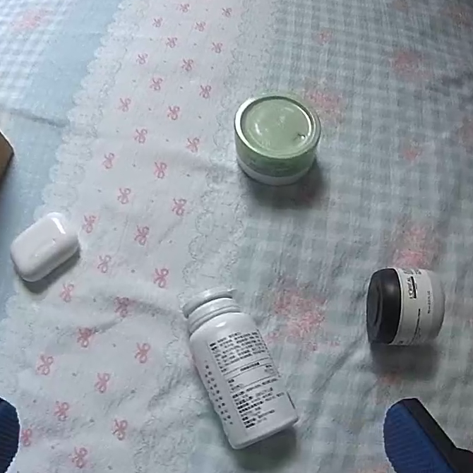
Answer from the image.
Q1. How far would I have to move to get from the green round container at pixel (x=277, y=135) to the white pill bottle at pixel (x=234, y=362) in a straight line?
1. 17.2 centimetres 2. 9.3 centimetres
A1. 1

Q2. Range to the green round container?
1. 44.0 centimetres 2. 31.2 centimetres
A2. 2

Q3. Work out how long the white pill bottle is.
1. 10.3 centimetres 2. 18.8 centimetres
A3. 1

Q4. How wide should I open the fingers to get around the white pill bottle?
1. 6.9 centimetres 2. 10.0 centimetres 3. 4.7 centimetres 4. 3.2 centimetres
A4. 3

